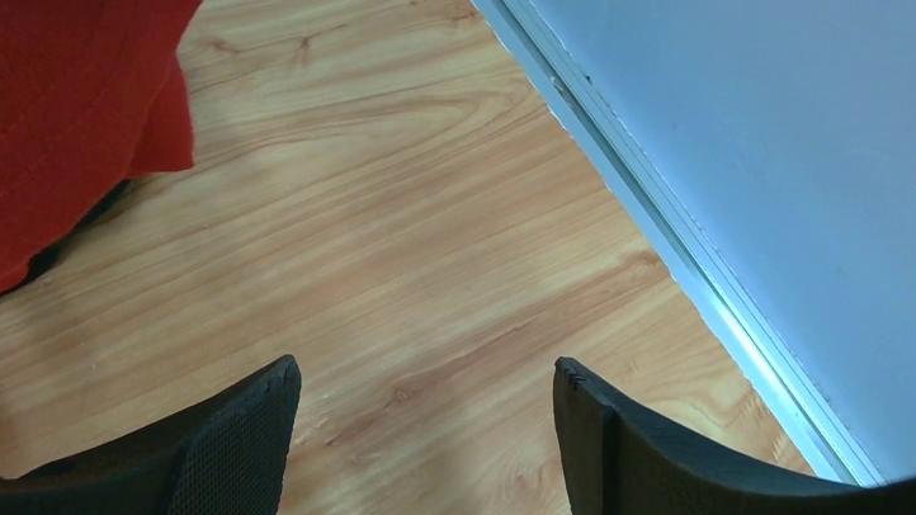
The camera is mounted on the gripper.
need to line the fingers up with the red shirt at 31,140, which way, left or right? Left.
